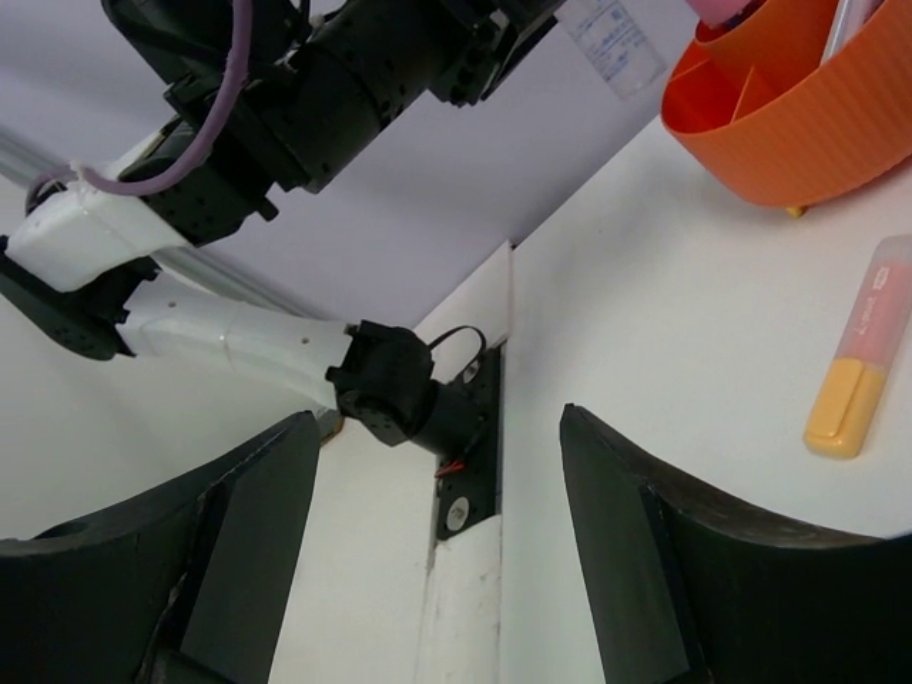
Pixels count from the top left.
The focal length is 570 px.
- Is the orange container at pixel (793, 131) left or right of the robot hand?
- right
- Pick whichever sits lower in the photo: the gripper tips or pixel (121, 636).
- pixel (121, 636)
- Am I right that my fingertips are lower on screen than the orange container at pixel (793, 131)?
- yes
